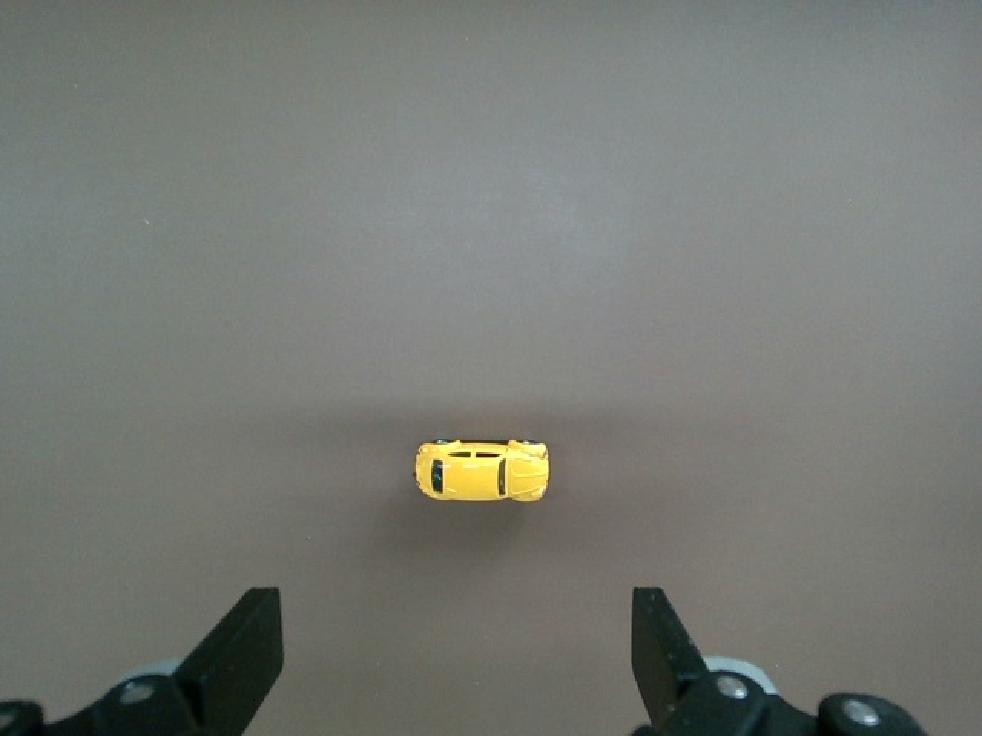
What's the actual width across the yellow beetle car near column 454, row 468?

~4.7 centimeters.

